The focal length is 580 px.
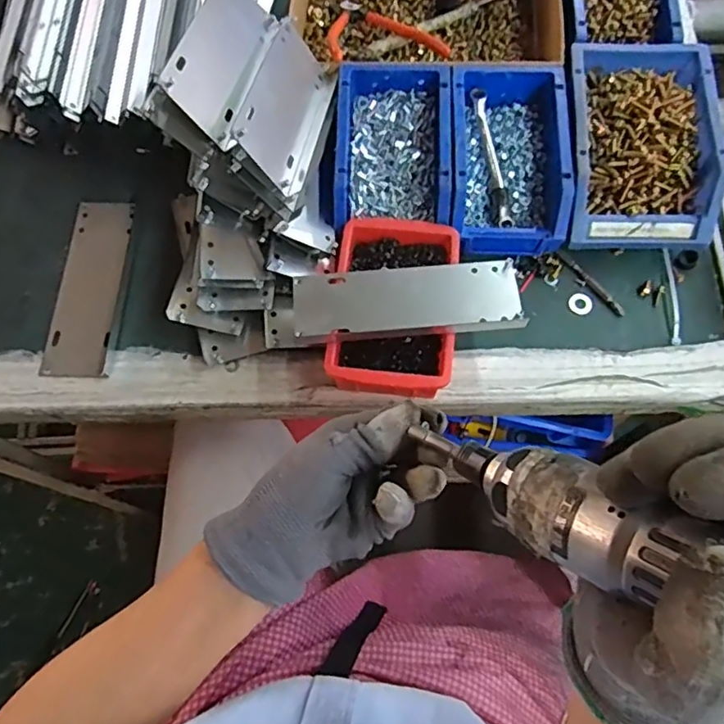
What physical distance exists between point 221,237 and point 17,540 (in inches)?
41.02

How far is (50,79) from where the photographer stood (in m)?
0.513

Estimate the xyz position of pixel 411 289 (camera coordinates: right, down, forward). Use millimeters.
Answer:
(41, -59, 474)

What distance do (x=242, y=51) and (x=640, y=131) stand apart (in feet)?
1.132

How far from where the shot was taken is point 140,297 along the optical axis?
53.3 cm

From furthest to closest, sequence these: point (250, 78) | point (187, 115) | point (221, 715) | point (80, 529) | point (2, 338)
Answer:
point (80, 529)
point (2, 338)
point (250, 78)
point (187, 115)
point (221, 715)

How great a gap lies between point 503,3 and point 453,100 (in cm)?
20.8

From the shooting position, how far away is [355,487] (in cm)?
34.0

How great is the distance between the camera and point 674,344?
505mm

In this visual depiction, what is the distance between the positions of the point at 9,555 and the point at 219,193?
43.61 inches

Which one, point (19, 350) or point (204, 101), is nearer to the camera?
point (204, 101)

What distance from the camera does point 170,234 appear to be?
0.550 metres

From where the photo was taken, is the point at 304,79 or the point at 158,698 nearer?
the point at 158,698

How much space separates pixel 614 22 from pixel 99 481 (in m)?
0.866

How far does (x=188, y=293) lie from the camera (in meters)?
0.504

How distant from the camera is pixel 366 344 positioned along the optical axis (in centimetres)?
46.9

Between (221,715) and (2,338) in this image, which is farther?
(2,338)

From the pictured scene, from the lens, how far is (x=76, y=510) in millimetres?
1219

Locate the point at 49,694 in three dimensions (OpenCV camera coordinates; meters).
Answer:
(-0.180, 0.191, 0.333)

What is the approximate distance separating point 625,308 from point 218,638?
0.423 metres

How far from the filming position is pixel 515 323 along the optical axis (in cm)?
45.1

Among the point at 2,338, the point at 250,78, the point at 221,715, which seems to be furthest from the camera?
the point at 2,338

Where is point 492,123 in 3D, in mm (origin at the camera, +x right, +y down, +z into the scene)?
(123, -225, 547)
